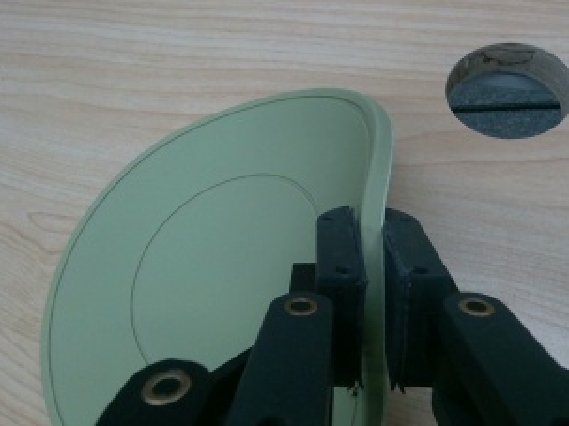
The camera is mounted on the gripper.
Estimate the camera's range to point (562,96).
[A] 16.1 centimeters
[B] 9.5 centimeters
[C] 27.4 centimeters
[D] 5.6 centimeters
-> [A]
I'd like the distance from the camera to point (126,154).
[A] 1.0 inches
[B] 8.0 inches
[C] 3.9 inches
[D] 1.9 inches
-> [B]
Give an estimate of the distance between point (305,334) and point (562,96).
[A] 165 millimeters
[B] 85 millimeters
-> [A]
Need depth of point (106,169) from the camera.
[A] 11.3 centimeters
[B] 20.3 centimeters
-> [B]
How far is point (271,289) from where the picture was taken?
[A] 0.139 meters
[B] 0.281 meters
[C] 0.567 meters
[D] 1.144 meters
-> [A]
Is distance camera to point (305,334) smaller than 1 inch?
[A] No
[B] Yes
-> [A]
